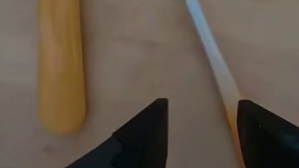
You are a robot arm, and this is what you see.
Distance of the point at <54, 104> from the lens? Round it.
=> approx. 12 centimeters
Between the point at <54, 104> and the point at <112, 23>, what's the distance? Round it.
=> approx. 4 centimeters
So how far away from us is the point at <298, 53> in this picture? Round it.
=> approx. 12 centimeters
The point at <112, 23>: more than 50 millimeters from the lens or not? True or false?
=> true
